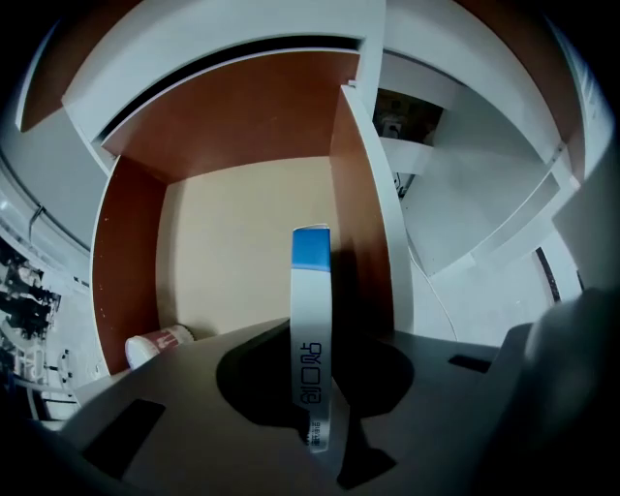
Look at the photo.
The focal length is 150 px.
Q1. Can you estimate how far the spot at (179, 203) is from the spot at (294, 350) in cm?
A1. 23 cm

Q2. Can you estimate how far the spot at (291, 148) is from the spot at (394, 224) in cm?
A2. 15 cm

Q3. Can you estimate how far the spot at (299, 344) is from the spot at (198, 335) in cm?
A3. 16 cm

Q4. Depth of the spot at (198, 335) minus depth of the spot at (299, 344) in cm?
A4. 7 cm

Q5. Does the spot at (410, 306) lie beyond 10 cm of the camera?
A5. no

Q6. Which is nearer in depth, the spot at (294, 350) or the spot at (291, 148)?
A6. the spot at (294, 350)

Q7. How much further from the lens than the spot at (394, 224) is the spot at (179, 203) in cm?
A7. 9 cm

